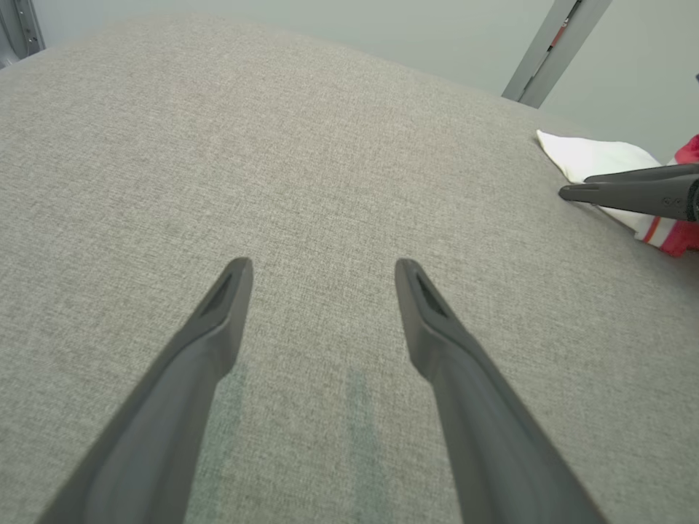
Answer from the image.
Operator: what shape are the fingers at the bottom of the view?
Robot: long and tapered with rounded tips
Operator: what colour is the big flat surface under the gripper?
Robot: it's a speckled grey.
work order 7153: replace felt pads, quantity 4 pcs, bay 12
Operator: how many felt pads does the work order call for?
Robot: 4 pcs
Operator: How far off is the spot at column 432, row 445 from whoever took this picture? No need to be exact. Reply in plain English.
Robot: I'd estimate 0.14 m.
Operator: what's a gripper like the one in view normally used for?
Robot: grabbing and holding things
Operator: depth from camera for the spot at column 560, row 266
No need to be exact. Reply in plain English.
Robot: Roughly 0.21 m from the viewpoint.
